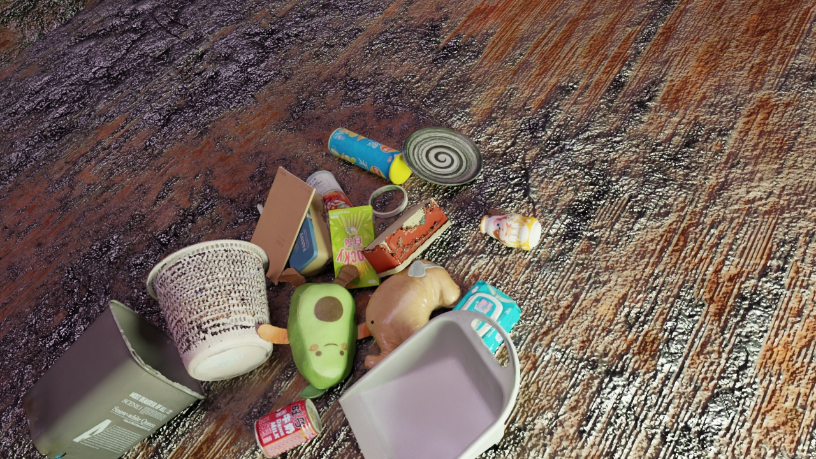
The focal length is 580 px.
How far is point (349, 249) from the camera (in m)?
1.119
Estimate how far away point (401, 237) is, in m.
1.064
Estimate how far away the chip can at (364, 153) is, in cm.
133.1
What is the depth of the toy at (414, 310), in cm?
103.2
